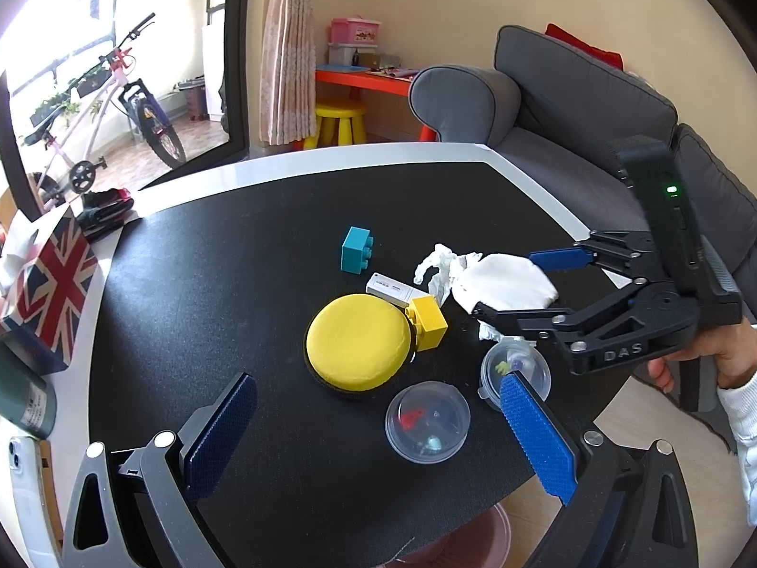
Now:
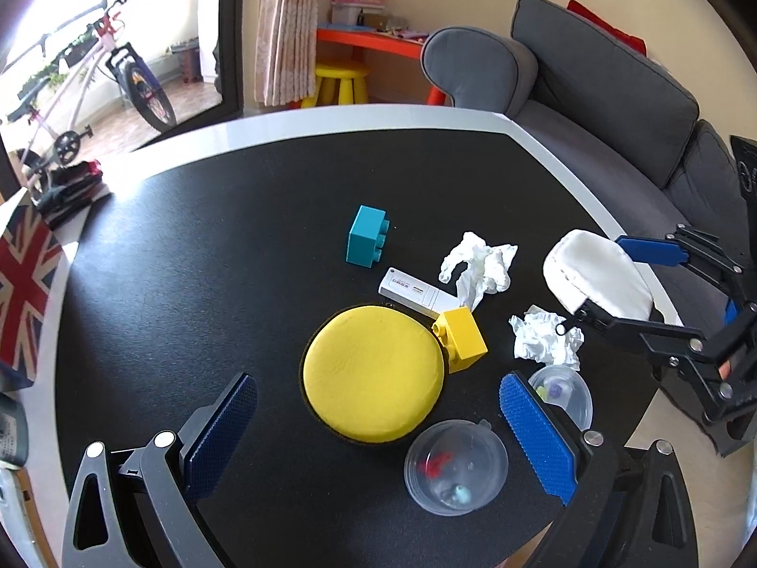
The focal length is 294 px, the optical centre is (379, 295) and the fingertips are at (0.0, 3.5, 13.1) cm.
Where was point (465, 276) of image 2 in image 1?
[435, 278]
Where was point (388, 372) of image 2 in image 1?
[367, 337]
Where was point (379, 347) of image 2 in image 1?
[361, 321]
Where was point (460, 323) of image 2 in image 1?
[425, 307]
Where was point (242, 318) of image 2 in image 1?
[259, 310]
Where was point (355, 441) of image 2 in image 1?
[342, 390]
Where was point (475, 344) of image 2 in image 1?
[437, 321]
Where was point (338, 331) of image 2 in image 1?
[331, 310]
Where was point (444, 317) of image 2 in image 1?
[414, 303]
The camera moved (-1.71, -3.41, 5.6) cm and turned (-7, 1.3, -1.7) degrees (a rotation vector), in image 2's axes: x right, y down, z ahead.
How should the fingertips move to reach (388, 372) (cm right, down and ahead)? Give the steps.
Same point in image 1: (367, 337)
Lens distortion: small
Without the rotation = (367, 337) rotated by (7, -1.3, 1.7) degrees = (360, 300)
Parallax in y = 300 - 372 = -72 px
Pixels from centre = 300 - 295 = 5 px
Depth = (focal length * move down - pixels from centre * move ahead) / parallax = (294 * (-3.41) - 5 * 5.6) / (-72) = (-1002.54 - 28) / (-72) = -1030.54 / (-72) = 14.3 cm
Right of the camera = (x - centre x) * depth / focal length = (388 - 379) * 14.3 / 294 = 0.4 cm
Down from the camera = (y - centre y) * depth / focal length = (372 - 295) * 14.3 / 294 = 3.7 cm
From the fingertips = (right, down, depth) - fingertips = (0.4, 3.7, 14.3) - (0.0, 3.5, 13.1) = (0.4, 0.2, 1.2) cm
Is that point where the fingertips would close? maybe
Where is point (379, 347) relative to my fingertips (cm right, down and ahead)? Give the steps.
Same point in image 1: (361, 321)
Lens distortion: small
Without the rotation = (361, 321) rotated by (7, -1.3, 1.7) degrees = (354, 284)
Parallax in y = 284 - 347 = -63 px
Pixels from centre = 284 - 295 = -11 px
Depth = (focal length * move down - pixels from centre * move ahead) / parallax = (294 * (-3.41) - (-11) * 5.6) / (-63) = (-1002.54 - (-61.6)) / (-63) = -940.94 / (-63) = 14.9 cm
Right of the camera = (x - centre x) * depth / focal length = (379 - 379) * 14.9 / 294 = 0.0 cm
Down from the camera = (y - centre y) * depth / focal length = (347 - 295) * 14.9 / 294 = 2.6 cm
From the fingertips = (right, down, depth) - fingertips = (0.0, 2.6, 14.9) - (0.0, 3.5, 13.1) = (0.0, -0.9, 1.8) cm
Is that point where the fingertips would close? no
